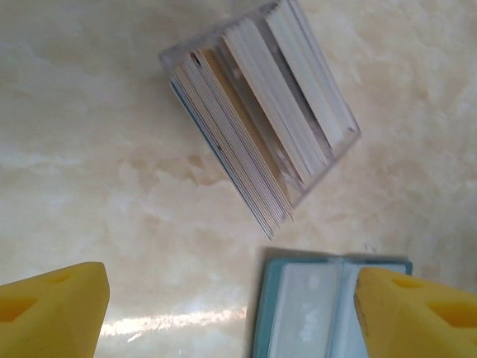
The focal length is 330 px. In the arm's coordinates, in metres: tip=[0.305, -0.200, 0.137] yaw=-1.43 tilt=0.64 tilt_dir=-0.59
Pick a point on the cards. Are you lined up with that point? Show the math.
Cards: pixel (261, 118)
Spot straight below the gripper: (145, 217)
Error right in the image ≈ 0.043 m
Error up in the image ≈ 0.056 m
Image right, in the arm's axes = (cos(yaw), sin(yaw)) = (cos(-1.43), sin(-1.43)) = (0.140, -0.990)
Image up, in the arm's axes = (-sin(yaw), cos(yaw)) = (0.990, 0.140)
Move = error right × image right + error up × image up = 0.043 × (0.140, -0.990) + 0.056 × (0.990, 0.140) = (0.061, -0.035) m
Target = tip + move = (0.305, -0.200) + (0.061, -0.035) = (0.366, -0.235) m
Distance to move = √(0.061² + (-0.035)²) = 0.070 m
Lined up (within 0.02 m)? 0.070 ≥ 0.02, so no
